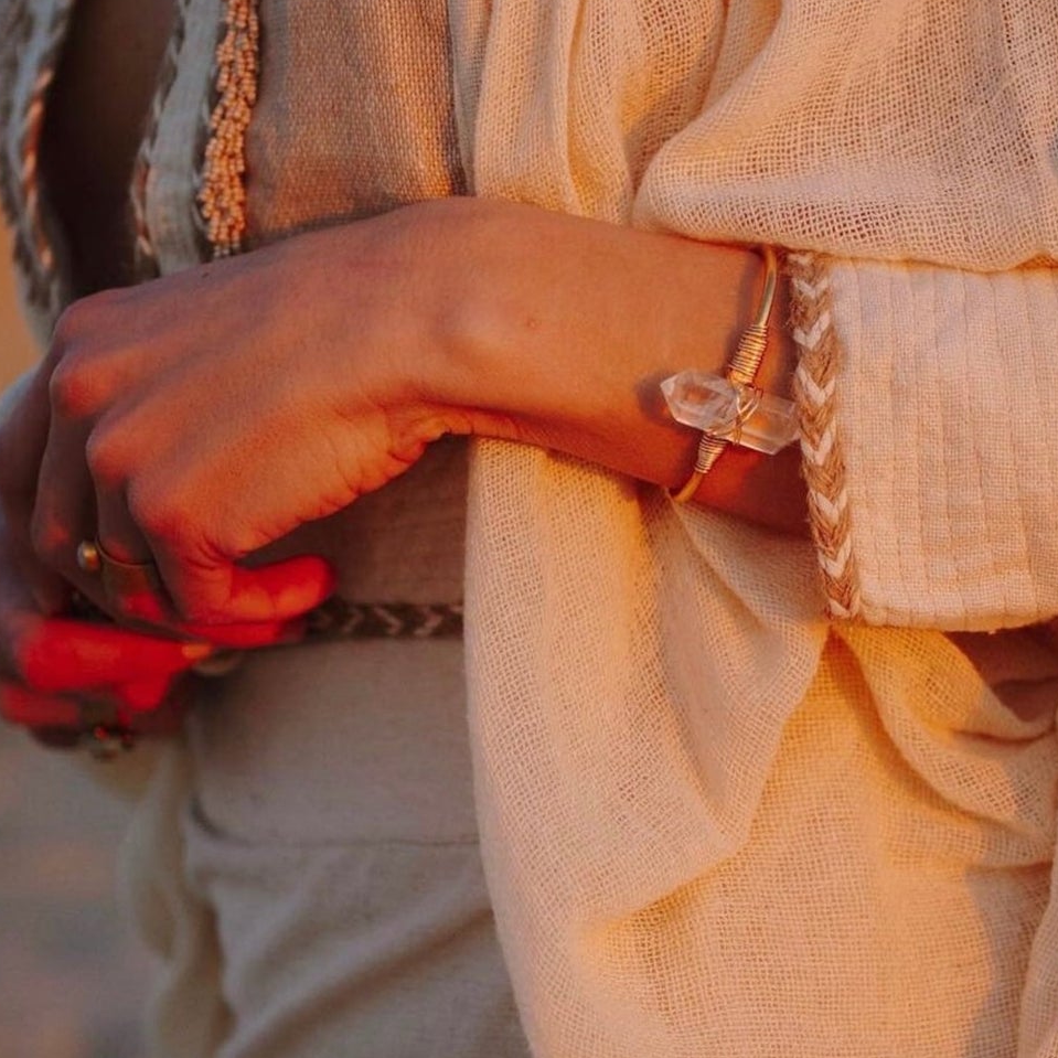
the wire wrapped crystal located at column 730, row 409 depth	61.1 cm
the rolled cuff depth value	60.5 cm
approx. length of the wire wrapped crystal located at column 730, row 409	3.1 cm
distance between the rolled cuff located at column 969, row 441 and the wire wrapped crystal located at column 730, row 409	5.1 cm
